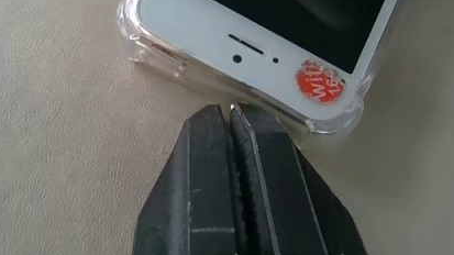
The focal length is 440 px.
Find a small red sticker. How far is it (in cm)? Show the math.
Position in the image: (320, 81)
Endpoints: (297, 73), (341, 93)
Apparent size = sqrt((341 - 297)^2 + (93 - 73)^2) = 48 px
Actual size: about 1.2 cm
Distance from the camera = focal length * actual size / apparent size = 440 * 1.2 / 48 = 11.0 cm
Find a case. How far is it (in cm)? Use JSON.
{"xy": [151, 51], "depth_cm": 10.3}
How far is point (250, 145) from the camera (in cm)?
7.4
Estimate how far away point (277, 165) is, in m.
0.069
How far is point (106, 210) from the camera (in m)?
0.094
